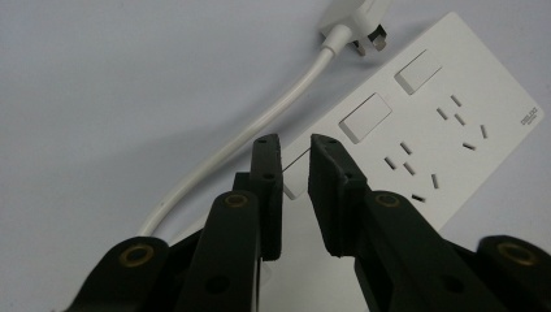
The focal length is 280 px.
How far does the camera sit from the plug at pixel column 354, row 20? In camera coordinates, the plug at pixel column 354, row 20 has a depth of 6.0 in.
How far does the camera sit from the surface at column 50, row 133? In camera coordinates, the surface at column 50, row 133 has a depth of 5.9 in.
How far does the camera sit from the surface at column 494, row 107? In camera coordinates, the surface at column 494, row 107 has a depth of 6.3 in.
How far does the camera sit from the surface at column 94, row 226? In camera coordinates, the surface at column 94, row 226 has a depth of 5.7 in.
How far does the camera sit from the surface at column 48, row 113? In camera coordinates, the surface at column 48, row 113 has a depth of 6.0 in.
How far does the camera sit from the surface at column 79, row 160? In camera coordinates, the surface at column 79, row 160 has a depth of 5.9 in.
